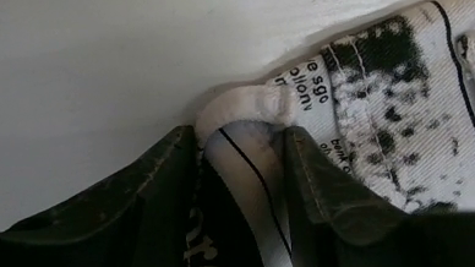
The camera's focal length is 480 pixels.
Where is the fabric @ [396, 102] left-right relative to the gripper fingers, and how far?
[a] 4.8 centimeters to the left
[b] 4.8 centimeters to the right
b
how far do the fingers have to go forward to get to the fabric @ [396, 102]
0.6 centimeters
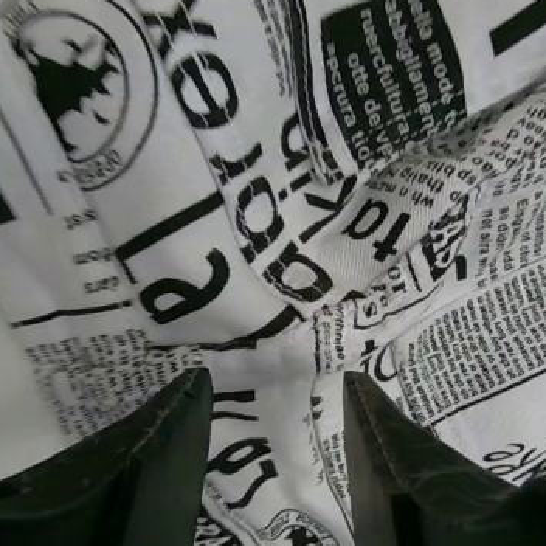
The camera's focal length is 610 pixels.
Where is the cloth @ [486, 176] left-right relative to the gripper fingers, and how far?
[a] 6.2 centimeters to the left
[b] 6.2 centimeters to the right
b
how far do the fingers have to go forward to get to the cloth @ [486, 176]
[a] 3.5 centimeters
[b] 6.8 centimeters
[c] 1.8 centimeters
b
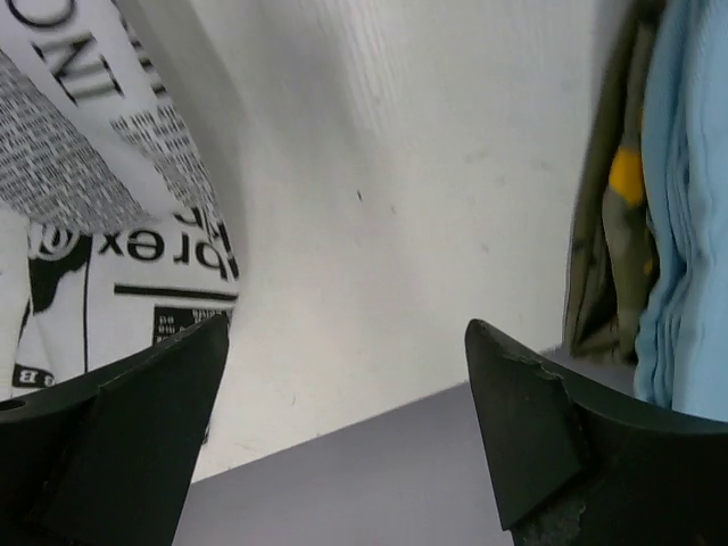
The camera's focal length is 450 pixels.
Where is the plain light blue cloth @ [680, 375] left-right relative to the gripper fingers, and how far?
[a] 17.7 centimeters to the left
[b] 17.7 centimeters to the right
b
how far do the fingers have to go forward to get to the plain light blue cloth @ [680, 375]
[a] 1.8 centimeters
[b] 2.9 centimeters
b
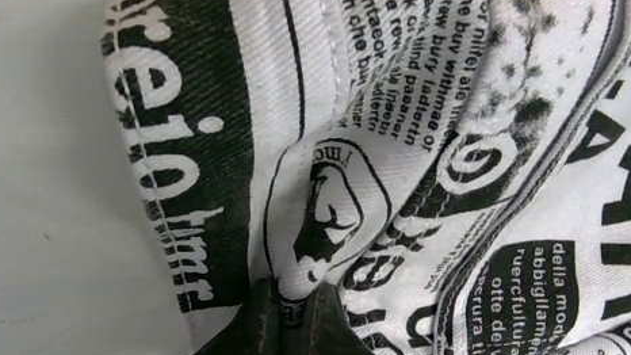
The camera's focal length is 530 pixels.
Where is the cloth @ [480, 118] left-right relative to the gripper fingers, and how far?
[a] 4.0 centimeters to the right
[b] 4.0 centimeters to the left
a
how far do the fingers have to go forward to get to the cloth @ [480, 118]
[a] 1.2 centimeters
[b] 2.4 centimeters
a
